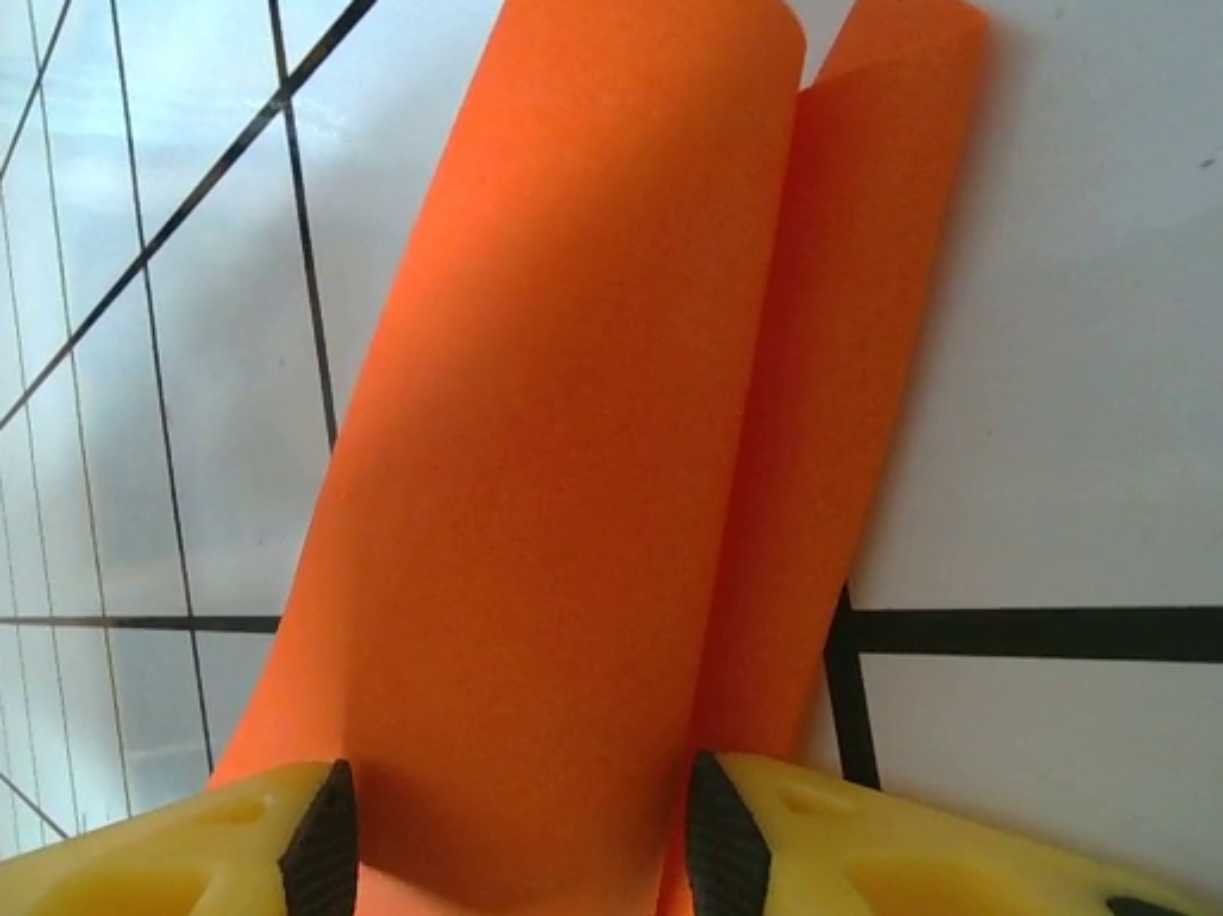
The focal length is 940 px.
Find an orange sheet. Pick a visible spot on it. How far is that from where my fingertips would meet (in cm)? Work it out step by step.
Where the fingertips would meet: pixel (524, 806), depth ≈ 9.3 cm
Orange sheet: pixel (881, 122), depth ≈ 7.9 cm
Forward = object depth − fingertip depth = 7.9 − 9.3 = -1.4 cm
Right of the fingertips ≈ 3.0 cm
Down from the fingertips ≈ -6.3 cm
Distance = √(forward² + right² + down²) = √((-1.4)² + 3.0² + (-6.3)²) = 7.1 cm
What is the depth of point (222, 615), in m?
0.229
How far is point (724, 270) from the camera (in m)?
0.083
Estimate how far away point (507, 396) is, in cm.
8.8
